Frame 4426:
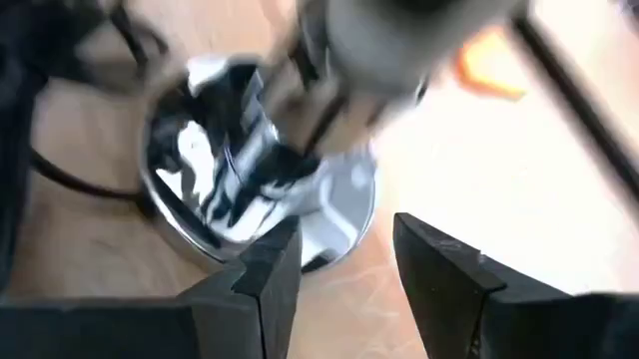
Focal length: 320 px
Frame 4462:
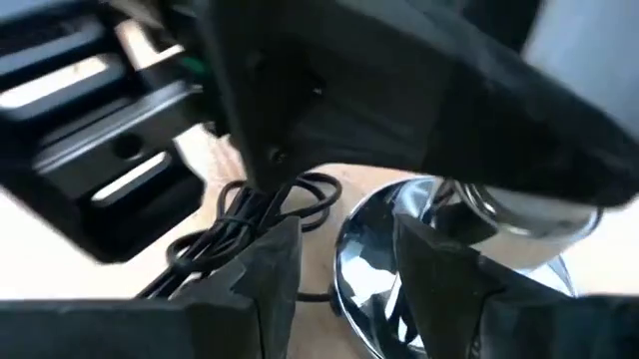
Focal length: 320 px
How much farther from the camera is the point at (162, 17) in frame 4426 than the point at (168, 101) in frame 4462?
86 mm
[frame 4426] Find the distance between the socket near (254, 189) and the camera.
134 mm
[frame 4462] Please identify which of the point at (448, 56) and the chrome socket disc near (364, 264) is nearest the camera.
the point at (448, 56)
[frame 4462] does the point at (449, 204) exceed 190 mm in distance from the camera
no
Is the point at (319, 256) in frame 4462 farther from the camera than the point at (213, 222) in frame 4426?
yes
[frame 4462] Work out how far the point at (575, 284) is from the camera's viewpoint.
145 mm
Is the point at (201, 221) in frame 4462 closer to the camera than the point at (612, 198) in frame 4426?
yes
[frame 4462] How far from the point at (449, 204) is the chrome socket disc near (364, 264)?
69 mm
